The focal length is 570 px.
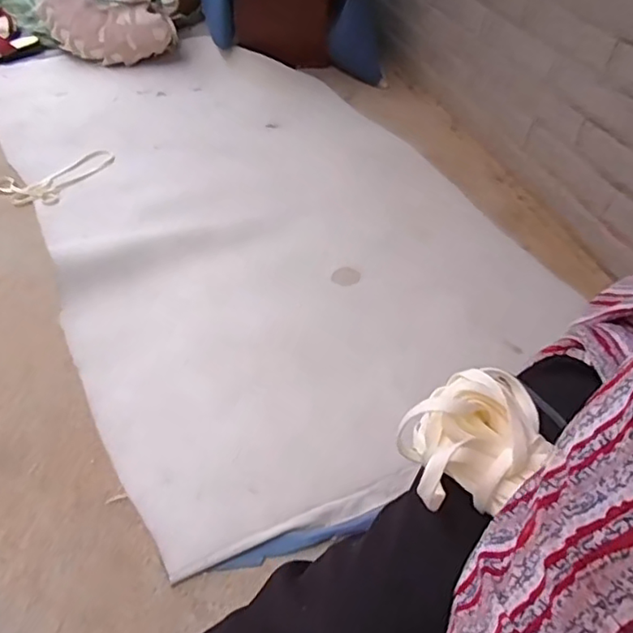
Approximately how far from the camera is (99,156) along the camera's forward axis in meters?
1.26

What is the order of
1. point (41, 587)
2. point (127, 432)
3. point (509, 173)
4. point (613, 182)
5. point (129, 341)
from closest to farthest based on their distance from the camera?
point (41, 587) → point (127, 432) → point (129, 341) → point (613, 182) → point (509, 173)

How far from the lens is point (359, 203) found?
1.19 meters

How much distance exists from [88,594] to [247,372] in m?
0.34

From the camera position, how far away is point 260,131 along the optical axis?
4.539ft

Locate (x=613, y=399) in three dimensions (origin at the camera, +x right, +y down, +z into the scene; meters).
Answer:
(0.090, 0.025, 0.180)

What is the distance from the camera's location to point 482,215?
1157mm

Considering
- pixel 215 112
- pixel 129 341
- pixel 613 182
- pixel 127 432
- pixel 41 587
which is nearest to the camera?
pixel 41 587

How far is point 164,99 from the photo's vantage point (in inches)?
59.31

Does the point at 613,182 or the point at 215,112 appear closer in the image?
the point at 613,182

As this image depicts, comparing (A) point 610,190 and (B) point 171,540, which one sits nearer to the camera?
(B) point 171,540

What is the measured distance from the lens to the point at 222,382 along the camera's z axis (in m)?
0.83

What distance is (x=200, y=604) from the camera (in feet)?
2.11

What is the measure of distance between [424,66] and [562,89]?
23.02 inches

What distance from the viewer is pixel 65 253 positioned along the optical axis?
3.364ft

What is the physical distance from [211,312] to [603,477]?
0.80 meters

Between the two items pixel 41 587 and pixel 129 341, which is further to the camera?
pixel 129 341

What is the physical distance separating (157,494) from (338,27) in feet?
4.43

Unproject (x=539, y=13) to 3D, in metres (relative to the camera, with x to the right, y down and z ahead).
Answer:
(0.427, -0.583, 1.092)

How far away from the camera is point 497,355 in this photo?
0.91 m

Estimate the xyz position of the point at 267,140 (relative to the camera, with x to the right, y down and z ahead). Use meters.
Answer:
(-0.118, -0.421, 1.351)

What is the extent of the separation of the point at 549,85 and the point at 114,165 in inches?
36.02

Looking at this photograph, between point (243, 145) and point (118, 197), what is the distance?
0.32 metres
